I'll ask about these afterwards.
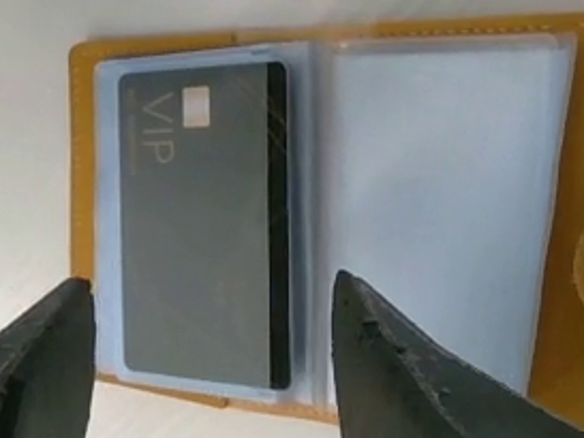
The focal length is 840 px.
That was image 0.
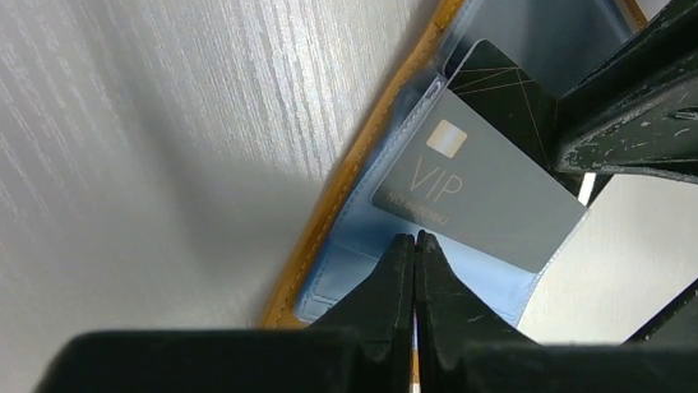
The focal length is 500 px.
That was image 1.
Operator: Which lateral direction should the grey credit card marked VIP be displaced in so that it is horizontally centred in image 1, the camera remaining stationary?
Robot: Left
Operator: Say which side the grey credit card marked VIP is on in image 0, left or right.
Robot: Left
